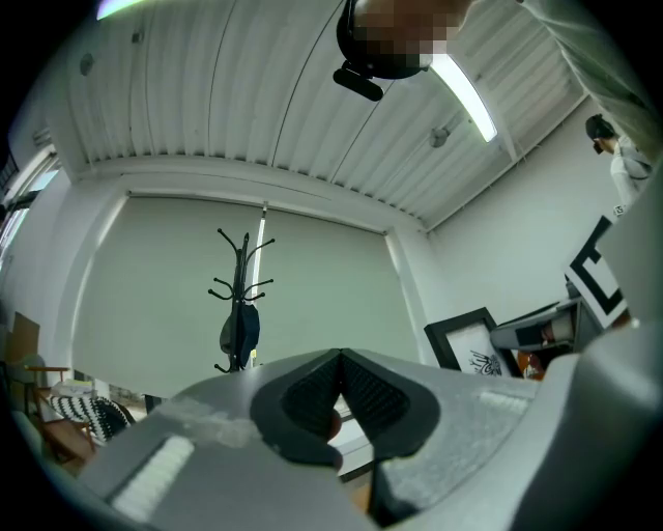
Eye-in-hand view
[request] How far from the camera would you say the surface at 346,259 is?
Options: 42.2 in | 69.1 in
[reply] 69.1 in
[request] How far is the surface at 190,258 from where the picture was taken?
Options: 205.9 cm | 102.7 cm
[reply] 102.7 cm
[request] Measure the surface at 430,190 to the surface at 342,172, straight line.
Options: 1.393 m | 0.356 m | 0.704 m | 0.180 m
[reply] 1.393 m
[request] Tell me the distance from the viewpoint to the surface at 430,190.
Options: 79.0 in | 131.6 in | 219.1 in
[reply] 79.0 in
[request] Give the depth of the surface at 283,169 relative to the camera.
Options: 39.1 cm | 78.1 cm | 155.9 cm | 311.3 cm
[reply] 155.9 cm
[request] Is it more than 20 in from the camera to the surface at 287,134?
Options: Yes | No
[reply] Yes
